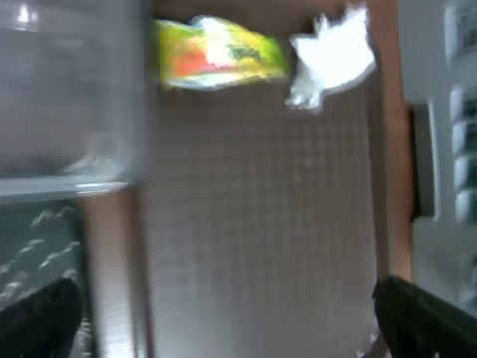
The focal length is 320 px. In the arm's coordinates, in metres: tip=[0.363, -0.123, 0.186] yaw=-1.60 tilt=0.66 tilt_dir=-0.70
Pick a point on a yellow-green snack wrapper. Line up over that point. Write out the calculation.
Yellow-green snack wrapper: at (216, 55)
Spot straight below the gripper: (123, 228)
Error right in the image ≈ 0.073 m
Error up in the image ≈ 0.155 m
Image right, in the arm's axes = (cos(yaw), sin(yaw)) = (cos(-1.60), sin(-1.60)) = (-0.029, -1.000)
Image up, in the arm's axes = (-sin(yaw), cos(yaw)) = (1.000, -0.029)
Move = error right × image right + error up × image up = 0.073 × (-0.029, -1.000) + 0.155 × (1.000, -0.029) = (0.153, -0.077) m
New position = tip + move = (0.363, -0.123) + (0.153, -0.077) = (0.516, -0.200) m
Distance to move = √(0.153² + (-0.077)²) = 0.171 m
Lined up before the move (within 0.02 m)? 0.171 ≥ 0.02, so no
